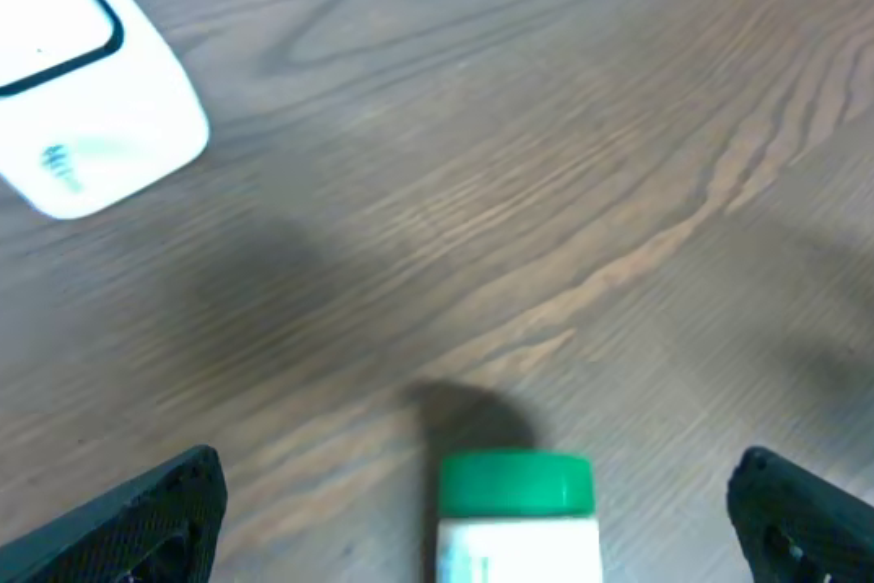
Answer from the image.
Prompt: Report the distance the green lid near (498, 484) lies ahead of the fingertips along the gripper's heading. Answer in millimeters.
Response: Something like 76 mm.

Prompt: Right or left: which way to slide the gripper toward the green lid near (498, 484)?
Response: Right for the green lid near (498, 484).

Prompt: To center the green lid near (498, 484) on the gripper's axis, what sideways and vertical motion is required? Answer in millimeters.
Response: Go 11 mm to the right and 81 mm down.

